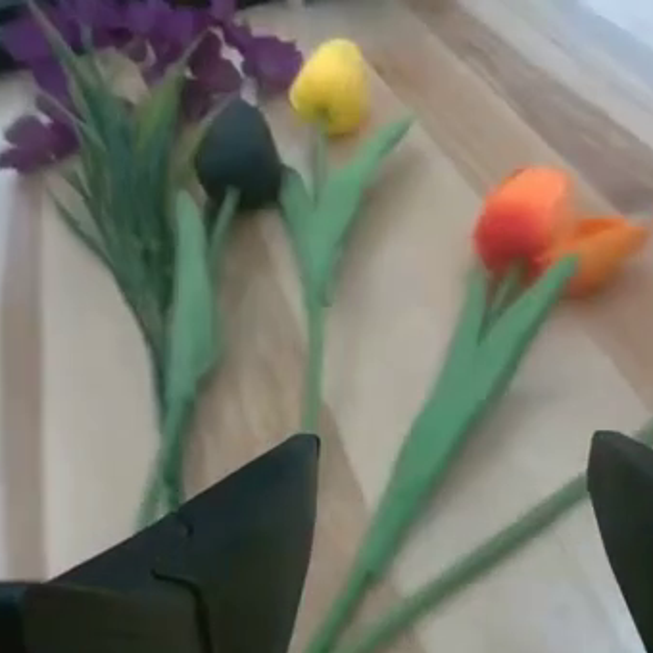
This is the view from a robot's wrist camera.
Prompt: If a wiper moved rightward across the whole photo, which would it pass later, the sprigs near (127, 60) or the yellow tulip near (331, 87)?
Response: The yellow tulip

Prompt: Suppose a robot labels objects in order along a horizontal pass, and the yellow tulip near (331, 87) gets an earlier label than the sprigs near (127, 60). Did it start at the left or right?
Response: Right

